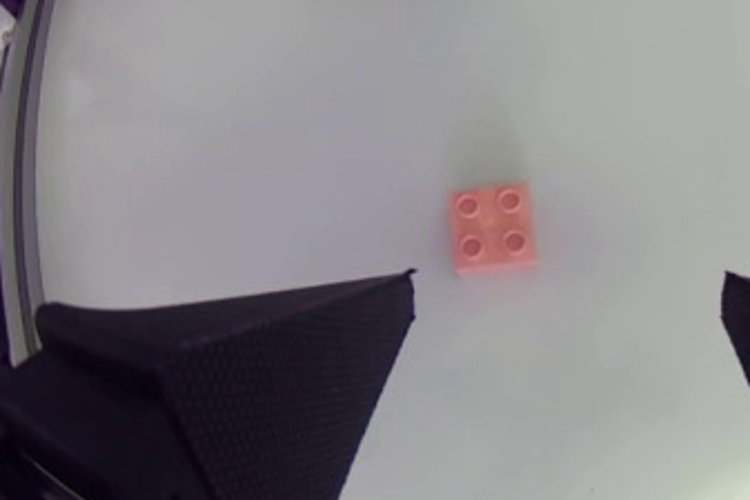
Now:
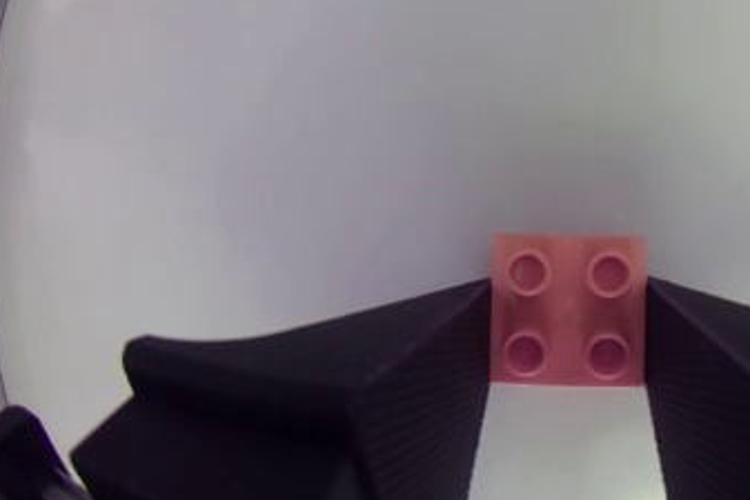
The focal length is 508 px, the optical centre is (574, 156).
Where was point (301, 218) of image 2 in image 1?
[340, 209]
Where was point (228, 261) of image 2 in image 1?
[290, 244]
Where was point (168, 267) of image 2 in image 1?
[243, 260]
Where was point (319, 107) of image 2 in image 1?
[343, 145]
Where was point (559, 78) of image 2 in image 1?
[481, 110]
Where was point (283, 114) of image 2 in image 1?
[320, 152]
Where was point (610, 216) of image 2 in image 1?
[518, 178]
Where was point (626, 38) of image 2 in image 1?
[516, 83]
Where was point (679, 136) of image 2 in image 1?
[551, 131]
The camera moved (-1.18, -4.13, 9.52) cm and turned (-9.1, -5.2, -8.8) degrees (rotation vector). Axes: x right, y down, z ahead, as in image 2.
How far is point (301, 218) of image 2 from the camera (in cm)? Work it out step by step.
Same point in image 1: (340, 209)
Lens distortion: too large to triangulate
Depth ≈ 12.1 cm
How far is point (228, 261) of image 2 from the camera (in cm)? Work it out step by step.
Same point in image 1: (290, 244)
Lens distortion: too large to triangulate
Depth ≈ 11.8 cm
